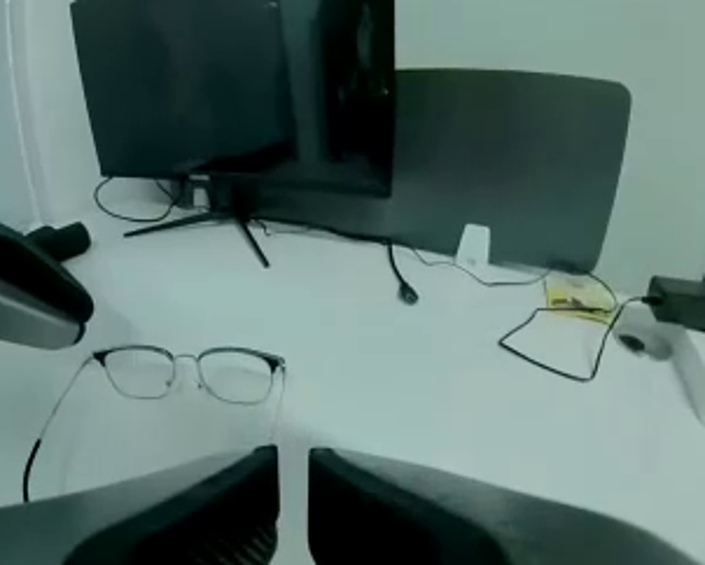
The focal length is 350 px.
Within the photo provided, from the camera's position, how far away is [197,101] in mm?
465

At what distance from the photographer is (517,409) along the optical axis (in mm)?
266

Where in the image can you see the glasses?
[187,365]

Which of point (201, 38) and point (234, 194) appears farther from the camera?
point (234, 194)

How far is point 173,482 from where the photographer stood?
7.4cm

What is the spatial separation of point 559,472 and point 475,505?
0.645ft

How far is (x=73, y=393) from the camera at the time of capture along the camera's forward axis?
23.9 centimetres

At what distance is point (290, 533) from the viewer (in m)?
0.171

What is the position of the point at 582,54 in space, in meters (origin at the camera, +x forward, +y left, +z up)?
(0.491, -0.395, 0.368)

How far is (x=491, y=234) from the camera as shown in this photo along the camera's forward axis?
484mm

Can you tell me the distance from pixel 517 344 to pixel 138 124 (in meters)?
0.671

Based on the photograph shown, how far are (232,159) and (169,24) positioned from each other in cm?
23.9

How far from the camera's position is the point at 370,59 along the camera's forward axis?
1.192 feet

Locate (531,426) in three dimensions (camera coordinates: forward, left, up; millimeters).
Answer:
(250, -136, -107)

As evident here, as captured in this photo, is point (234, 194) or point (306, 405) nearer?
point (306, 405)

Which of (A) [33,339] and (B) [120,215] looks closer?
(A) [33,339]

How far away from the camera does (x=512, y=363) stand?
0.317 metres

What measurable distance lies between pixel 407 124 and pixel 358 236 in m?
0.195
